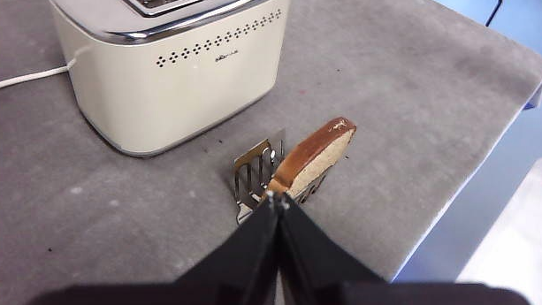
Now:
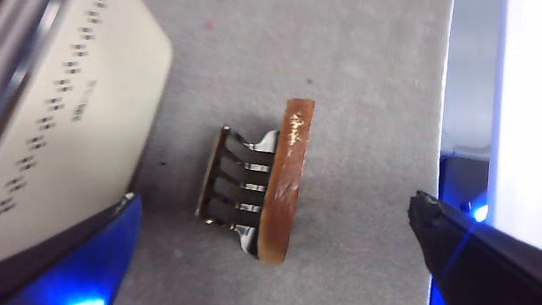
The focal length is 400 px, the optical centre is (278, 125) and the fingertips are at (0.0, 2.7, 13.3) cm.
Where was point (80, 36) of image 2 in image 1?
[251, 23]
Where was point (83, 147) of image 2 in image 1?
[205, 79]
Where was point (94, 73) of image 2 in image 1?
[240, 47]
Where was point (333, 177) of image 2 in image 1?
[326, 218]
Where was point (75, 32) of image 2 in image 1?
[252, 18]
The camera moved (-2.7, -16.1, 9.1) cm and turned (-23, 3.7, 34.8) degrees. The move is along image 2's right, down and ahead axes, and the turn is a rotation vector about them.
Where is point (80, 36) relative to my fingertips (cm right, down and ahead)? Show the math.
In image 1: (251, 23)
Lens distortion: small
Corrected for the turn = (251, 23) rotated by (23, -3.7, -34.8) degrees = (99, -117)
Parallax in y = -117 - 36 = -153 px
Pixels from centre = -117 - 125 = -242 px
Depth = (focal length * move down - pixels from centre * move ahead) / parallax = (400 * (-16.1) - (-242) * 9.1) / (-153) = (-6440 - (-2202.2)) / (-153) = -4237.8 / (-153) = 27.7 cm
Right of the camera ~ -13.5 cm
Down from the camera ~ -6.1 cm
Offset = (right, down, depth) - fingertips = (-13.5, -6.1, 27.7) - (0.0, 2.7, 13.3) = (-13.5, -8.8, 14.4) cm
Between the fingers? no
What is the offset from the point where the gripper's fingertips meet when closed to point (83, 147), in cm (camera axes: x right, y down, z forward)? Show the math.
In image 1: (205, 79)
Lens distortion: small
Corrected for the turn = (205, 79) rotated by (23, -3.7, -34.8) degrees = (103, -24)
Parallax in y = -24 - 147 = -171 px
Pixels from centre = -24 - 125 = -149 px
Depth = (focal length * move down - pixels from centre * move ahead) / parallax = (400 * (-16.1) - (-149) * 9.1) / (-171) = (-6440 - (-1355.9)) / (-171) = -5084.1 / (-171) = 29.7 cm
Right of the camera ~ -14.3 cm
Down from the camera ~ 1.6 cm
Offset = (right, down, depth) - fingertips = (-14.3, 1.6, 29.7) - (0.0, 2.7, 13.3) = (-14.3, -1.1, 16.4) cm
Between the fingers? no
